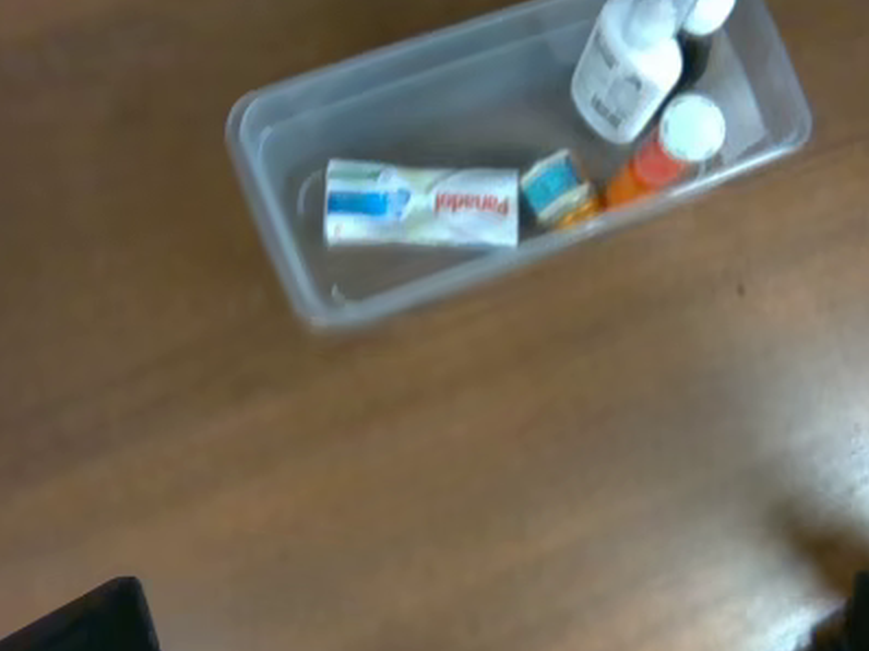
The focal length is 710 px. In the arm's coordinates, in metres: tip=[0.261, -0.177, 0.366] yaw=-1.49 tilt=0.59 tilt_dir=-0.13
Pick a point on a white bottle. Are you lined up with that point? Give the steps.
White bottle: at (629, 62)
Going straight down, the gripper lands at: (421, 477)
Gap right in the picture ~ 0.110 m
Gap up in the picture ~ 0.244 m
Picture right, in the arm's axes = (cos(yaw), sin(yaw)) = (cos(-1.49), sin(-1.49)) = (0.081, -0.997)
Picture up, in the arm's axes = (-sin(yaw), cos(yaw)) = (0.997, 0.081)
Move = gap right * picture right + gap up * picture up = 0.110 * (0.081, -0.997) + 0.244 * (0.997, 0.081) = (0.252, -0.090) m
New position = tip + move = (0.261, -0.177) + (0.252, -0.090) = (0.513, -0.267) m
Length of the move = sqrt(0.252**2 + (-0.090)**2) = 0.268 m
Lined up (within 0.02 m)? 0.268 >= 0.02, so no
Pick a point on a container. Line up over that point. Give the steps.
Container: at (450, 99)
Going straight down, the gripper lands at: (421, 477)
Gap right in the picture ~ 0.011 m
Gap up in the picture ~ 0.253 m
Picture right, in the arm's axes = (cos(yaw), sin(yaw)) = (cos(-1.49), sin(-1.49)) = (0.081, -0.997)
Picture up, in the arm's axes = (-sin(yaw), cos(yaw)) = (0.997, 0.081)
Move = gap right * picture right + gap up * picture up = 0.011 * (0.081, -0.997) + 0.253 * (0.997, 0.081) = (0.253, 0.010) m
New position = tip + move = (0.261, -0.177) + (0.253, 0.010) = (0.514, -0.167) m
Length of the move = sqrt(0.253**2 + 0.010**2) = 0.253 m
Lined up before the move (within 0.02 m)? 0.253 >= 0.02, so no
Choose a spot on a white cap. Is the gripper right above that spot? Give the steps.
White cap: at (693, 121)
Going straight down, the gripper lands at: (421, 477)
Gap right in the picture ~ 0.131 m
Gap up in the picture ~ 0.190 m
Picture right, in the arm's axes = (cos(yaw), sin(yaw)) = (cos(-1.49), sin(-1.49)) = (0.081, -0.997)
Picture up, in the arm's axes = (-sin(yaw), cos(yaw)) = (0.997, 0.081)
Move = gap right * picture right + gap up * picture up = 0.131 * (0.081, -0.997) + 0.190 * (0.997, 0.081) = (0.200, -0.115) m
New position = tip + move = (0.261, -0.177) + (0.200, -0.115) = (0.461, -0.292) m
Length of the move = sqrt(0.200**2 + (-0.115)**2) = 0.231 m
Lined up (within 0.02 m)? 0.231 >= 0.02, so no
